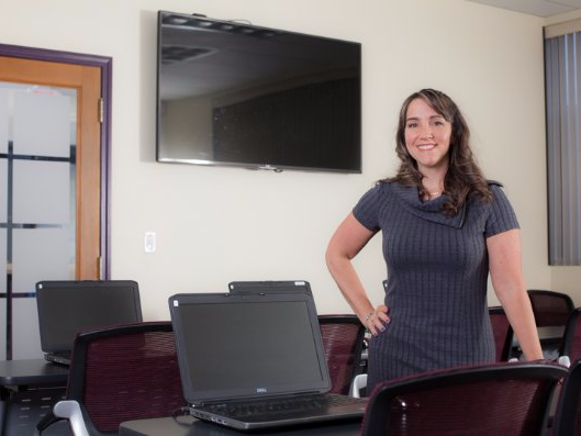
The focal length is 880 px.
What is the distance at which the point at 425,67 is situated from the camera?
235 inches

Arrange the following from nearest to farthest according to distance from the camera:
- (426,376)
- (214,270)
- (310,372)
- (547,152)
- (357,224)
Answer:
(426,376)
(310,372)
(357,224)
(214,270)
(547,152)

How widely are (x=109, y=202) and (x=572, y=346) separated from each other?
2.44 meters

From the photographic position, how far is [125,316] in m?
3.77

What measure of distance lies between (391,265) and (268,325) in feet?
1.51

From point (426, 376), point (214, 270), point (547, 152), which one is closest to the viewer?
point (426, 376)

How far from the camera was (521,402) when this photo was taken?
4.50ft

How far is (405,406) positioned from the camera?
4.10 feet

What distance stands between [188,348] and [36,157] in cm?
309

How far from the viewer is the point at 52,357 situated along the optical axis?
3.29 meters

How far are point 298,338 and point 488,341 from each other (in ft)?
1.73

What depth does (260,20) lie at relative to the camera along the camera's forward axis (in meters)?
5.23

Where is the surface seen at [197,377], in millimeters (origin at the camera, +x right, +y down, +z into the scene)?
(-189, 323, 1782)

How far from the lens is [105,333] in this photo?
8.36 ft

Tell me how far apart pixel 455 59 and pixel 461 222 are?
4181mm

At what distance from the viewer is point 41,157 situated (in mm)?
4628

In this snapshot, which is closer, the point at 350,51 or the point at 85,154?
the point at 85,154

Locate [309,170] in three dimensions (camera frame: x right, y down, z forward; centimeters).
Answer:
(11, -29, 535)

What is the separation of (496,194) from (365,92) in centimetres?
354

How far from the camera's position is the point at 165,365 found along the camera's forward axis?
2.66 metres

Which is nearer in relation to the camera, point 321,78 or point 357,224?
point 357,224

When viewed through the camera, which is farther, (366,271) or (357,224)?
(366,271)

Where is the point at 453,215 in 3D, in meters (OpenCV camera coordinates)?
(0.40, -0.01, 2.19)
